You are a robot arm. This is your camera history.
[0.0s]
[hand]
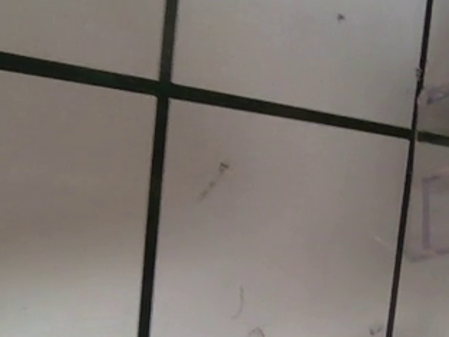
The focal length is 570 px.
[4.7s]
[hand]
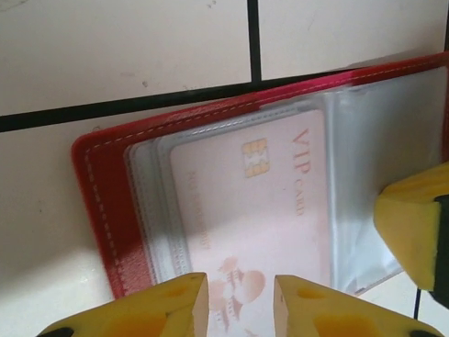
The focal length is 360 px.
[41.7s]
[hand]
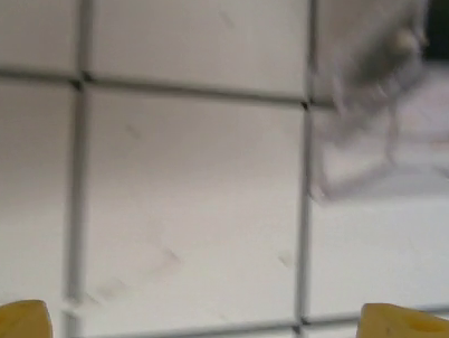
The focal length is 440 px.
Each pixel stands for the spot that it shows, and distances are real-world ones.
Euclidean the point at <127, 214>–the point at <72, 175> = 3 cm
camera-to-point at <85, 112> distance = 16 cm
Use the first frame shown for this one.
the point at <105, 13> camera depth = 14 cm
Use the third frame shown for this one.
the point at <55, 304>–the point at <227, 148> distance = 9 cm
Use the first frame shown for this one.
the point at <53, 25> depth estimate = 13 cm
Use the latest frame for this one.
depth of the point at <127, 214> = 17 cm
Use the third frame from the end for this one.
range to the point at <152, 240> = 15 cm
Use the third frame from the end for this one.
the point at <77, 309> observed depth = 14 cm
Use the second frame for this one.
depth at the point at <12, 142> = 9 cm
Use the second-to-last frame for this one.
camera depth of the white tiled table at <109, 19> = 9 cm
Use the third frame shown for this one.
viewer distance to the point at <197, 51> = 18 cm
